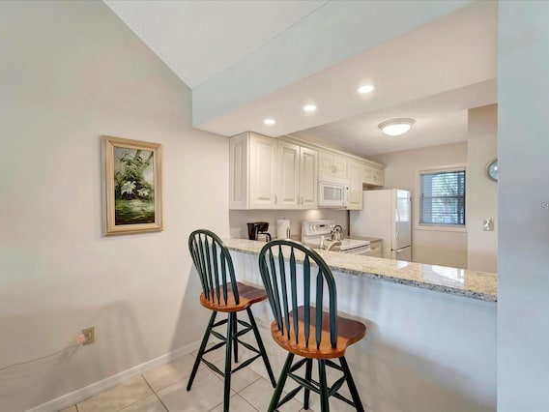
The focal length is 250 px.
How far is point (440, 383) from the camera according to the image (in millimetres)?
1193

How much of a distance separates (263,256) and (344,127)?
2.55 meters

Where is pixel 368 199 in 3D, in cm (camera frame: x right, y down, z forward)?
(160, -11, 434)

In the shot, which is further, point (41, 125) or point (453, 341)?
point (41, 125)

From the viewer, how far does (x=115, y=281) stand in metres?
1.97

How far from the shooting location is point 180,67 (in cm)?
221

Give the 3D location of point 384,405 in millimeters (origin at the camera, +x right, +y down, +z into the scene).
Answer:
(587, 1069, 1368)

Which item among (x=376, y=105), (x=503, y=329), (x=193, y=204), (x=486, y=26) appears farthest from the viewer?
(x=193, y=204)

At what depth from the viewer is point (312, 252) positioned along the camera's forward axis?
3.70 feet

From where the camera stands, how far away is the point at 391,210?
3.99 metres

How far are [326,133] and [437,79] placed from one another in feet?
7.04

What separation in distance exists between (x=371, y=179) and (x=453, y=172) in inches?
48.1

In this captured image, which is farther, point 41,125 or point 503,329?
point 41,125

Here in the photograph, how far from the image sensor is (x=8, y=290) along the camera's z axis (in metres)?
1.54

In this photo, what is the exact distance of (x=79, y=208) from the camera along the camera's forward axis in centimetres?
180

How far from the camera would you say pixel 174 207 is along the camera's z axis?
7.53 ft

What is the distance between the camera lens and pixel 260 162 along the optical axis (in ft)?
8.74

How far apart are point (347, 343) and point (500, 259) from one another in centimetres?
70

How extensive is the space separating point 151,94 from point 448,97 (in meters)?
2.60

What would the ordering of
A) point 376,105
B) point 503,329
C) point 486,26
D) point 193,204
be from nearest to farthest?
point 503,329 < point 486,26 < point 376,105 < point 193,204

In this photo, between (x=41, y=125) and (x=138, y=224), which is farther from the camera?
(x=138, y=224)

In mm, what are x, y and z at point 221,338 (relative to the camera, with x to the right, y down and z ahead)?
(-372, 928, 1774)

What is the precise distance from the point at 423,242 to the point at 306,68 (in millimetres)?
3993
